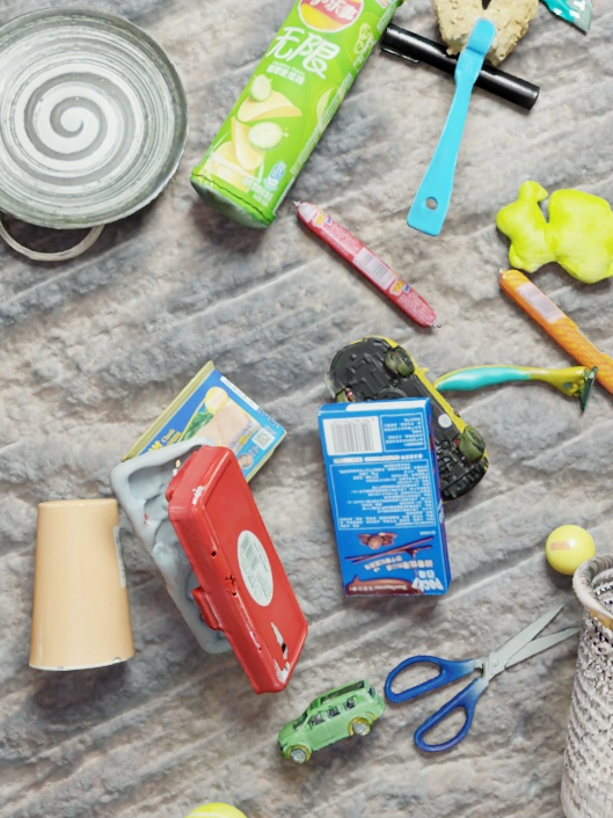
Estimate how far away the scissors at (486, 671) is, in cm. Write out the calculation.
Opposite edges: (412, 737), (578, 630)
Physical span across the line of sight: about 16.3 cm
Apparent span = sqrt((578 - 412)^2 + (737 - 630)^2) = 197 px
Focal length: about 1060 px
Depth = focal length * physical span / apparent span = 1060 * 16.3 / 197 = 87.7 cm
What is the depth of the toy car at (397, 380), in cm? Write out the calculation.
Opposite edges: (342, 347), (483, 477)
Physical span across the line of sight: about 15.2 cm
Apparent span = sqrt((483 - 342)^2 + (477 - 347)^2) = 192 px
Depth = focal length * physical span / apparent span = 1060 * 15.2 / 192 = 83.9 cm
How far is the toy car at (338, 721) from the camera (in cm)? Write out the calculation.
Opposite edges: (278, 744), (383, 696)
Physical span across the line of sight: about 9.2 cm
Apparent span = sqrt((383 - 278)^2 + (744 - 696)^2) = 115 px
Depth = focal length * physical span / apparent span = 1060 * 9.2 / 115 = 84.8 cm
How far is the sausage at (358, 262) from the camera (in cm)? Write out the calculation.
Opposite edges: (297, 202), (434, 323)
Physical span across the line of sight: about 14.6 cm
Apparent span = sqrt((434 - 297)^2 + (323 - 202)^2) = 183 px
Depth = focal length * physical span / apparent span = 1060 * 14.6 / 183 = 84.6 cm
